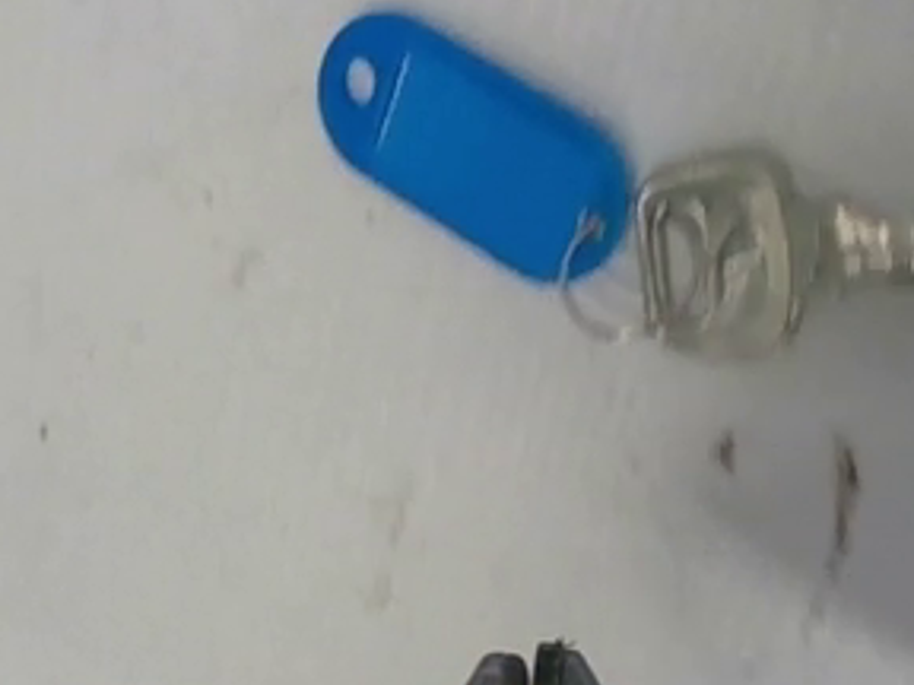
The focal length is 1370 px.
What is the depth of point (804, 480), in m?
0.171
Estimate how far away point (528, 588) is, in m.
0.194
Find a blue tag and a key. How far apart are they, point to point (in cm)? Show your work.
Blue tag: at (445, 131), depth ≈ 17.7 cm
Key: at (753, 245), depth ≈ 16.5 cm
Offset across the image ≈ 4.2 cm
Depth offset = 17.7 − 16.5 = 1.2 cm
Straight-line distance = √(offset across the image² + depth offset²) = √(4.2² + 1.2²) = 4.4 cm
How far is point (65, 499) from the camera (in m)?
0.233
